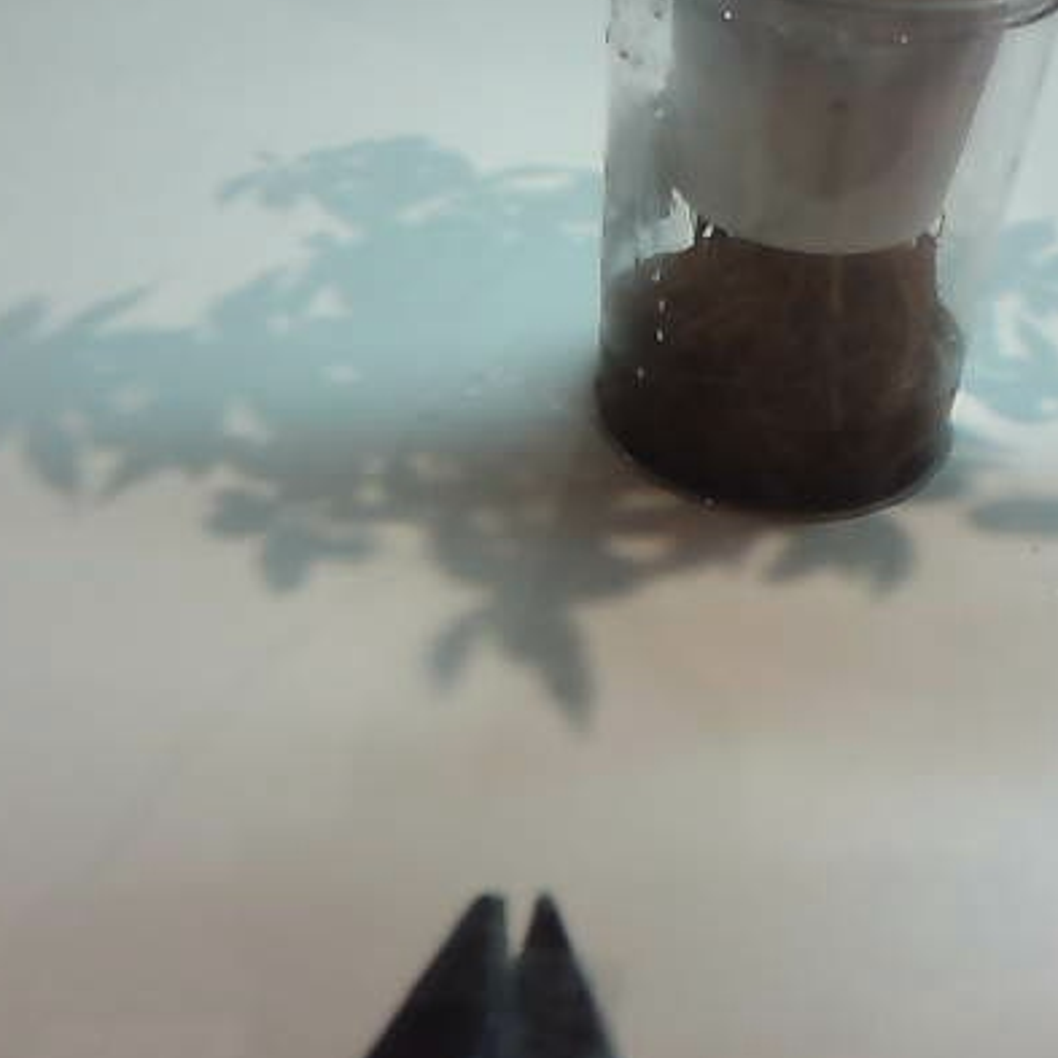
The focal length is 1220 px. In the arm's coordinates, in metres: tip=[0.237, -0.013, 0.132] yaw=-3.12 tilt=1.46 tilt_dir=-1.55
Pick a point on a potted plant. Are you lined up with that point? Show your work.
Potted plant: at (814, 214)
Going straight down, the gripper lands: below the image
Gap right in the image ≈ 0.048 m
Gap up in the image ≈ 0.206 m
Image right, in the arm's axes = (cos(yaw), sin(yaw)) = (cos(-3.12), sin(-3.12)) = (-1.000, -0.022)
Image up, in the arm's axes = (-sin(yaw), cos(yaw)) = (0.022, -1.000)
Move = gap right × image right + gap up × image up = 0.048 × (-1.000, -0.022) + 0.206 × (0.022, -1.000) = (-0.043, -0.207) m
Target = tip + move = (0.237, -0.013) + (-0.043, -0.207) = (0.194, -0.220) m
Length of the move = √((-0.043)² + (-0.207)²) = 0.211 m
Lined up (within 0.02 m)? 0.211 ≥ 0.02, so no
